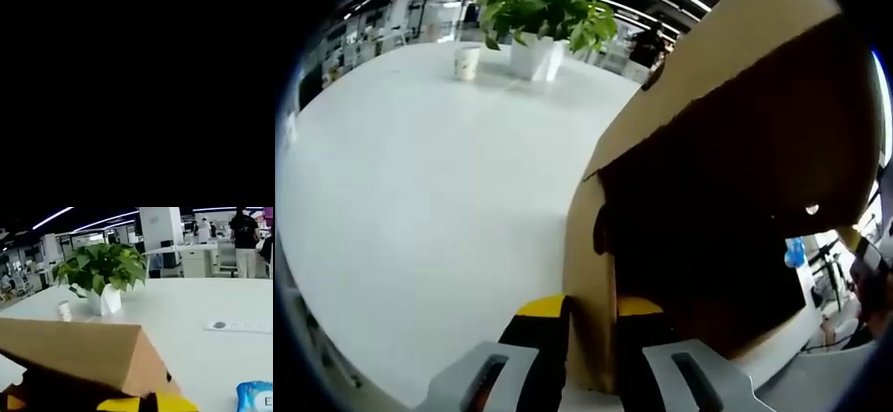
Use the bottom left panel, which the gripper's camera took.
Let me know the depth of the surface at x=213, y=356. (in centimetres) 39.5 centimetres
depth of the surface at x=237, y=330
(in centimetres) 47.0 centimetres
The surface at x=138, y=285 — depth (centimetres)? 114.7 centimetres
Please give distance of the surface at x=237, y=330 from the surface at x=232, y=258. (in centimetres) 276.0 centimetres
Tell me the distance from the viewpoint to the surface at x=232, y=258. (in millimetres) 2715 millimetres
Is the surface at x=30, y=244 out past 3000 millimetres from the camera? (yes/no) yes
